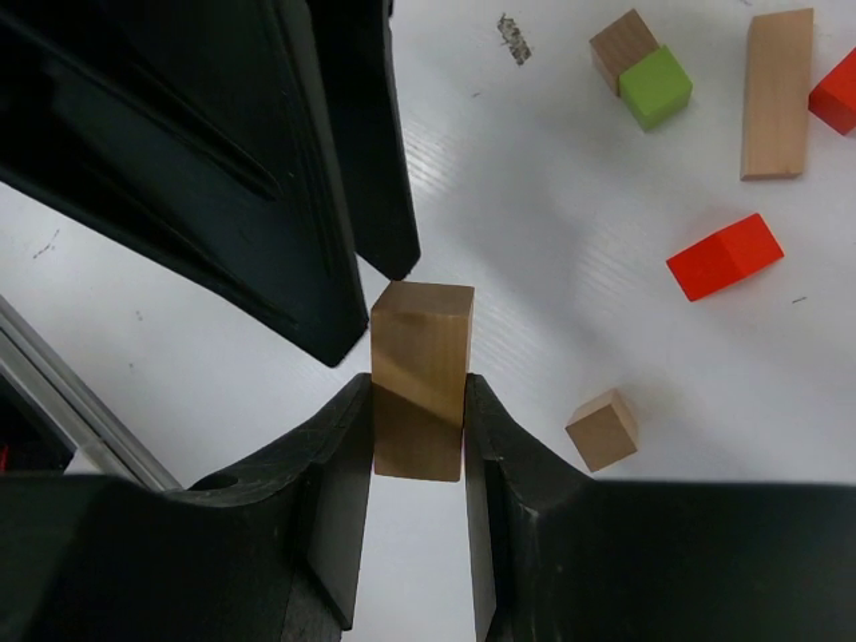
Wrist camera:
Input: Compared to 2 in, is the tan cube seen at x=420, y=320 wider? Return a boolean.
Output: false
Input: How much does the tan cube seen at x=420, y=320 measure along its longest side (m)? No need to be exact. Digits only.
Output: 0.05
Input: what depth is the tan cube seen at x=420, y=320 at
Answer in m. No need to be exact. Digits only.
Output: 0.13
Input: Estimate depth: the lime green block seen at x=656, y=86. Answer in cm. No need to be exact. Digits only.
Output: 25
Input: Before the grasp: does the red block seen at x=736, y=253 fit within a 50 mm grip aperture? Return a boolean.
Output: true
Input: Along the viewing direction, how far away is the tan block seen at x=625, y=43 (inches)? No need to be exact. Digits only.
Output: 10
